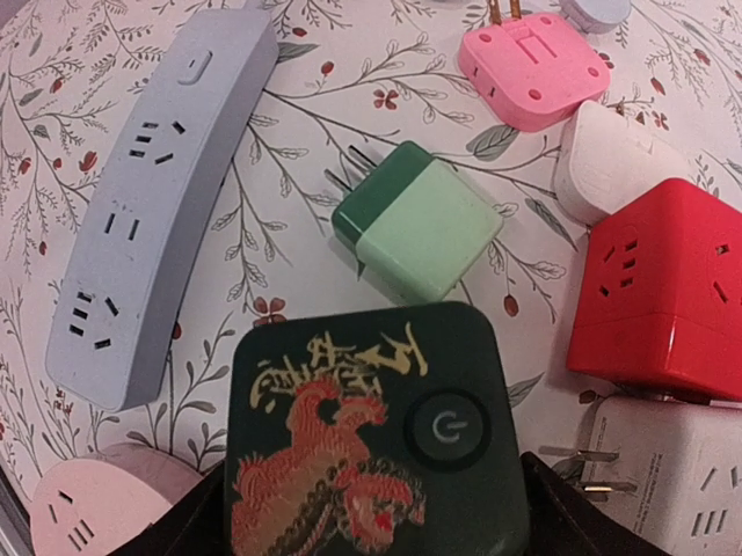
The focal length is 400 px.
To get the pink adapter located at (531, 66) out of the picture by the shortest sideways route, do I slide it left or right?
A) right B) left

A

Which vertical rule-of-thirds line is the pink adapter farther from: right or left?
A) left B) right

A

If the gripper sweeps from the far left of the camera view to the far right, does it pass the red cube socket after or before passing its current position?
A) after B) before

A

If you ran a tape measure from the lens to each object, which of the red cube socket or the pink adapter would give the smaller reading?
A) the pink adapter B) the red cube socket

B

